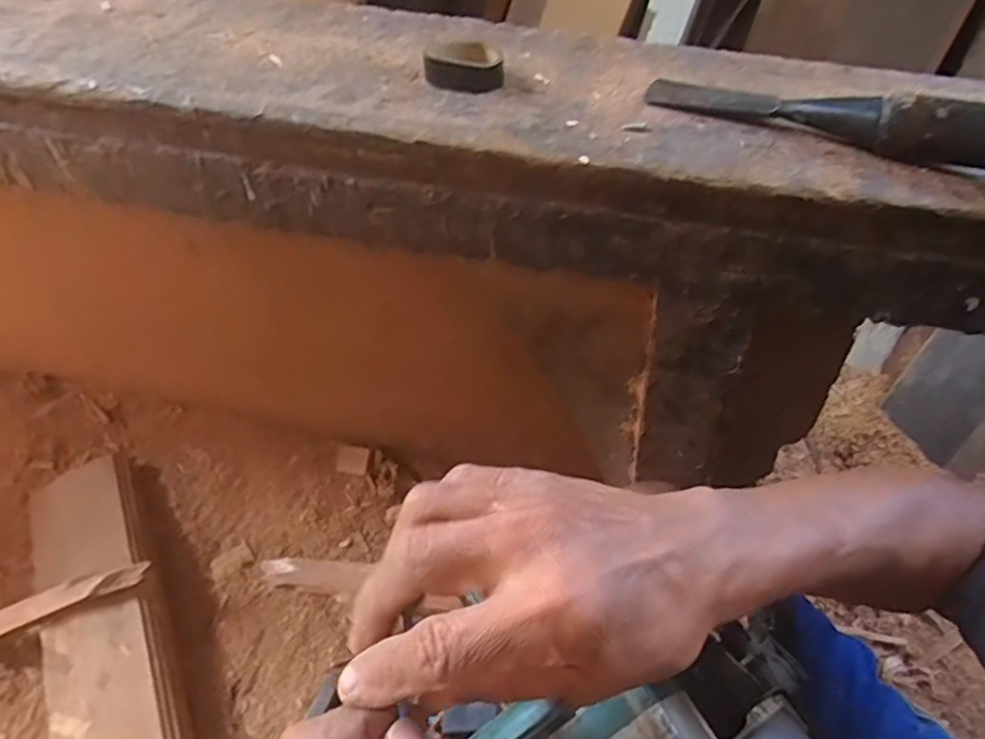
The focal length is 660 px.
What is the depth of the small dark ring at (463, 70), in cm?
41.8
